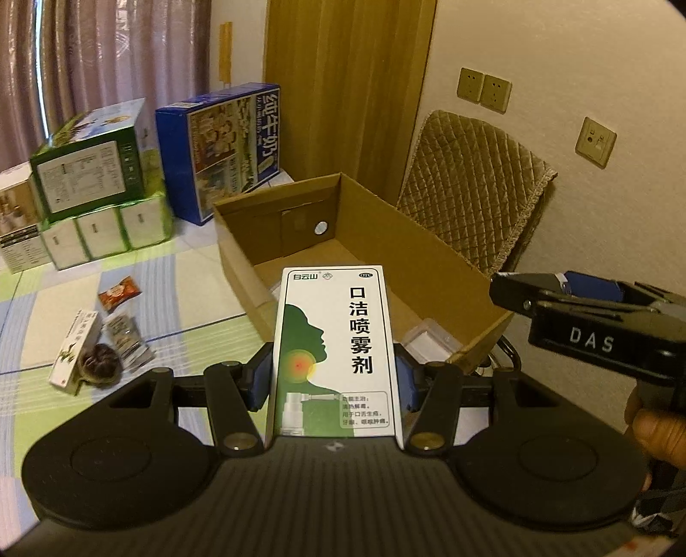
lens-to-open cardboard box @ (437,253) distance = 0.382 m
point (177,191) z distance from camera = 0.541 m
depth of the checked mat @ (180,291) = 0.445 m
additional distance the quilted chair @ (476,189) beyond the red snack packet @ (120,291) = 0.332 m
